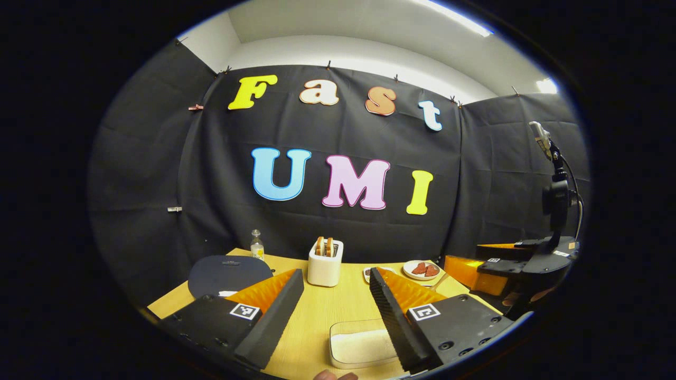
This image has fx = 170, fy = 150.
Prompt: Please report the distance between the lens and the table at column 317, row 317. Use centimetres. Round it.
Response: 40

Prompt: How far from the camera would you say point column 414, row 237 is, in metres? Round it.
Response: 0.98

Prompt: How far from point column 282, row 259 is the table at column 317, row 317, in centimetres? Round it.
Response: 50

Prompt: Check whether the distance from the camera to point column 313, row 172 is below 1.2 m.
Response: yes

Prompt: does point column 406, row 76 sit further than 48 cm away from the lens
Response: yes

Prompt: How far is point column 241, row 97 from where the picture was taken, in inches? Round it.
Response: 32

